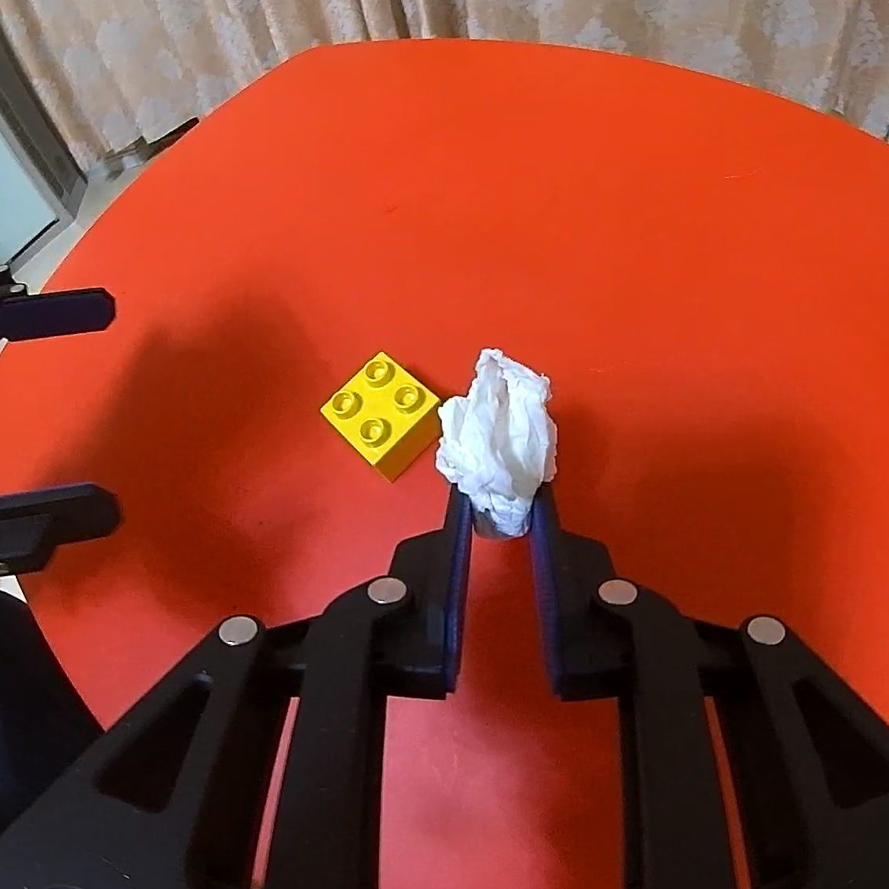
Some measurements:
the yellow toy brick at pixel [382, 414] measured width: 3.7 centimetres
more distant of the yellow toy brick at pixel [382, 414] / the crumpled white paper ball at pixel [500, 433]: the yellow toy brick
the red table at pixel [575, 200] distance to camera: 22.8 centimetres
